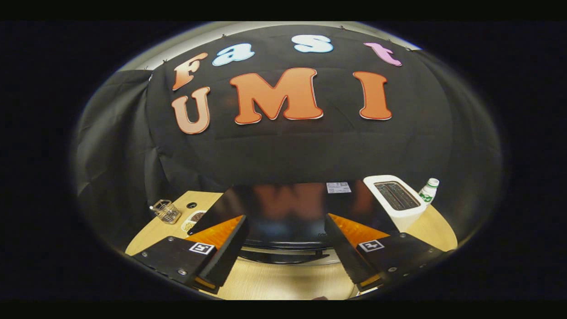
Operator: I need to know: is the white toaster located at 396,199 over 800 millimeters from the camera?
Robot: No
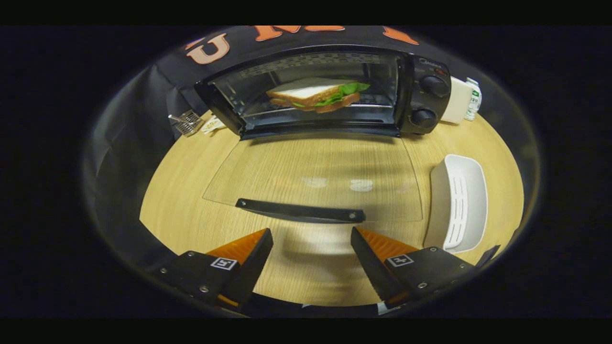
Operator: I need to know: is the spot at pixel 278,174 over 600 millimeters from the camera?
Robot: No
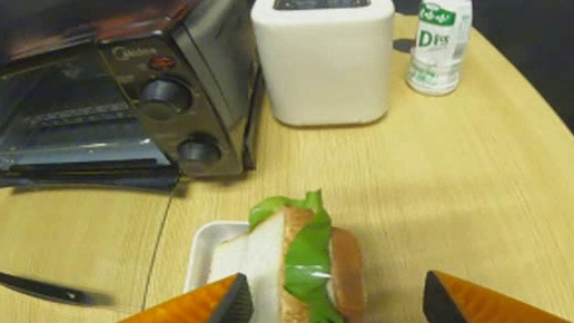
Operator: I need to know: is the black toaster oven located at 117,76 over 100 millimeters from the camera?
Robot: Yes
